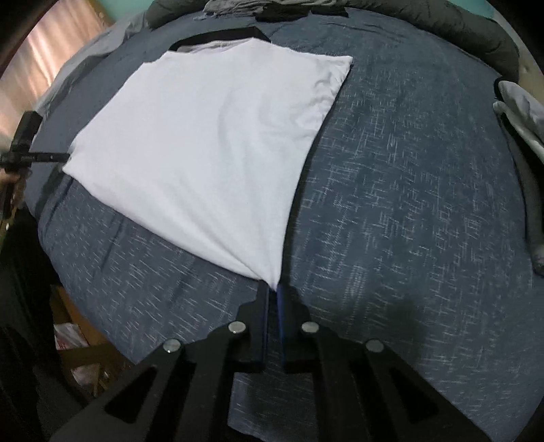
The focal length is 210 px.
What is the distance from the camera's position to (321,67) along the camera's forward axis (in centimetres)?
20.1

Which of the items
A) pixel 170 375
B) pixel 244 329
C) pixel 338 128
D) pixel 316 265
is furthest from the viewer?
pixel 338 128

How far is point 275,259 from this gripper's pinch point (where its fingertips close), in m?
0.02

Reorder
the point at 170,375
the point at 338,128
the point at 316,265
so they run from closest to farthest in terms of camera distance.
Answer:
the point at 170,375
the point at 316,265
the point at 338,128

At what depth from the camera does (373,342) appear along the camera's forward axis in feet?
0.21

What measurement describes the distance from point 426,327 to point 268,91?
10.19 inches

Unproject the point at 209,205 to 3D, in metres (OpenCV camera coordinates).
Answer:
(-0.045, -0.022, 0.153)

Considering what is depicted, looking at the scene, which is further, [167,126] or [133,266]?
[167,126]

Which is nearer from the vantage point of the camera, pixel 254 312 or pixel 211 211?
pixel 254 312

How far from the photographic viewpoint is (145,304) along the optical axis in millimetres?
139

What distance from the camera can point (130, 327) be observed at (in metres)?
0.13

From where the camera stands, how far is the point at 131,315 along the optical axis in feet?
0.45

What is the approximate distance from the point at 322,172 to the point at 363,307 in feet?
0.34

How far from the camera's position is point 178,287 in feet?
0.46

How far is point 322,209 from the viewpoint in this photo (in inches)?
5.75

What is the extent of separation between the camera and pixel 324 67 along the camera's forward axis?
0.20 m

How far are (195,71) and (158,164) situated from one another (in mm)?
188

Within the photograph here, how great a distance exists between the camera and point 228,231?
14.4 centimetres

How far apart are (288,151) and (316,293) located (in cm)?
11.1

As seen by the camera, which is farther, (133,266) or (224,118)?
(224,118)

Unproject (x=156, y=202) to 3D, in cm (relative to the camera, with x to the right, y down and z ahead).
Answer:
(-9.8, -2.8, 16.2)

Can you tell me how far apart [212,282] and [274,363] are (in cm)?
6.8

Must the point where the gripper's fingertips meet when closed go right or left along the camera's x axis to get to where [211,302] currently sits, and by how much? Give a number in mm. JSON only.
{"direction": "left", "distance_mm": 40}

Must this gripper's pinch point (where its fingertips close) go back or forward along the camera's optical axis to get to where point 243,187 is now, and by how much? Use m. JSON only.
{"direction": "forward", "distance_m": 0.026}

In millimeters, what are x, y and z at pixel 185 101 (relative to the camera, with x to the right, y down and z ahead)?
(-103, -165, 207)

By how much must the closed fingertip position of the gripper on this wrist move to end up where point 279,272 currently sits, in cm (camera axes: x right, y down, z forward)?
(0.5, -1.3, 0.2)

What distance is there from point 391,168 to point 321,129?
2.87 inches
